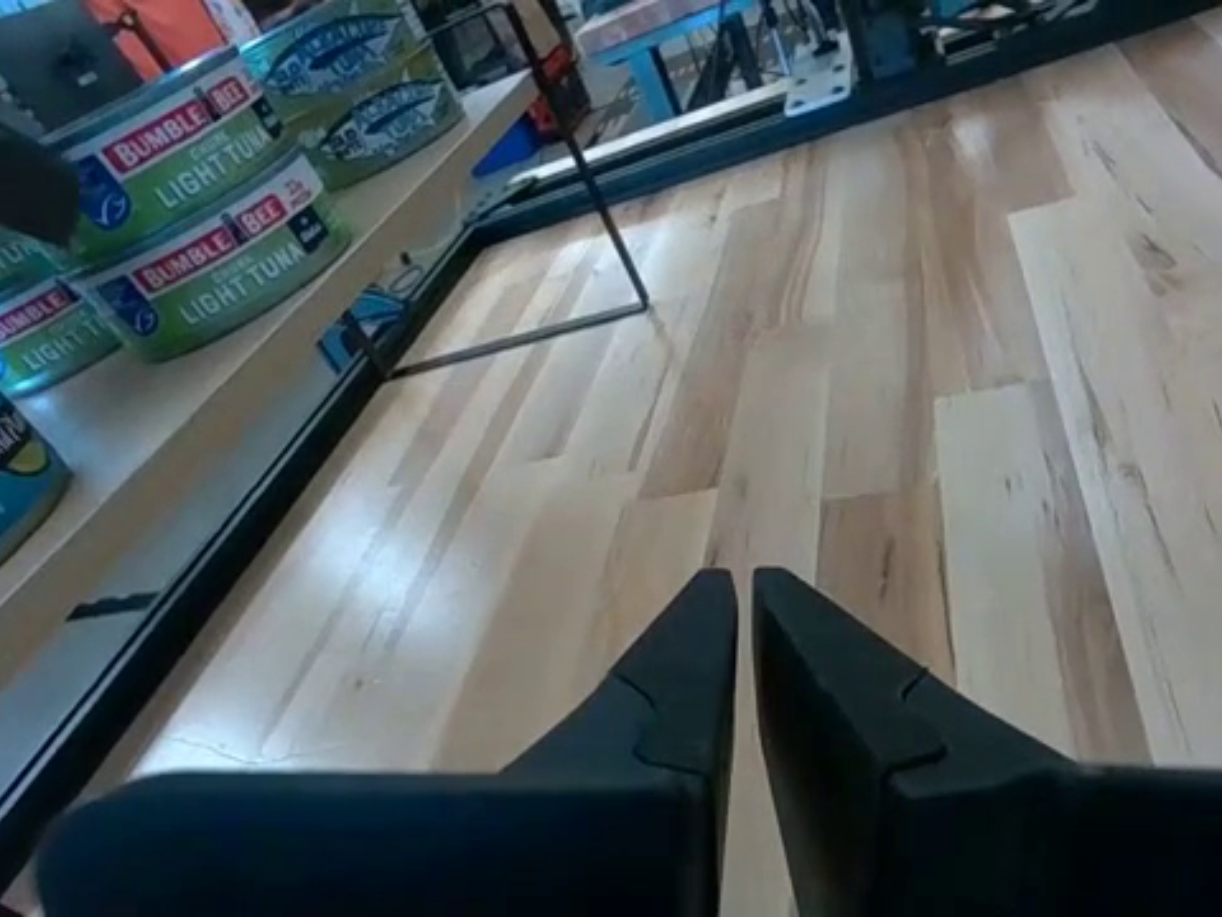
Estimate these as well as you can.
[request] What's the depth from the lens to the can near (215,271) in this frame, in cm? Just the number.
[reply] 23.9
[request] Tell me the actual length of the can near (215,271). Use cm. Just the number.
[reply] 7.5
